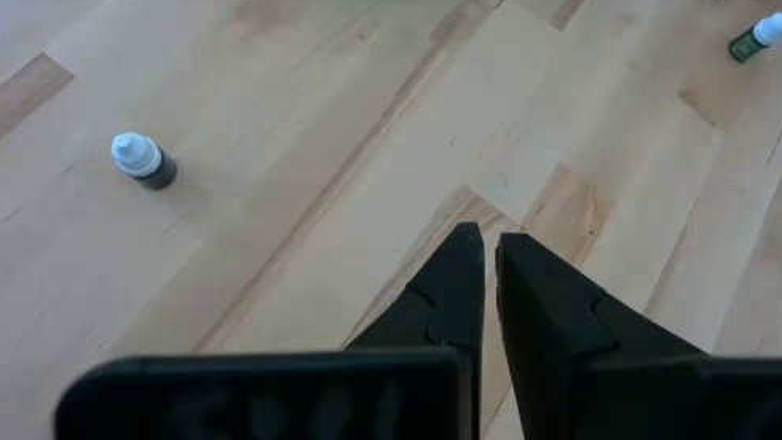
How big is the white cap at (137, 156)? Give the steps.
Actual size ~ 2.0 cm
Edge pixels: (137, 134), (137, 176)
Apparent size = 176 - 134 = 42 px
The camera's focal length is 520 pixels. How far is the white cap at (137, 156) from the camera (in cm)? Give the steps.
Distance from the camera = focal length * actual size / apparent size = 520 * 2.0 / 42 = 24.8 cm
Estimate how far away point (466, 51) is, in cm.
32.4
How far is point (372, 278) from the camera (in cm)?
27.0
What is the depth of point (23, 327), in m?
0.232
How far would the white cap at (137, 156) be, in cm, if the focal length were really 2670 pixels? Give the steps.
Distance from the camera = focal length * actual size / apparent size = 2670 * 2.0 / 42 = 127.1 cm
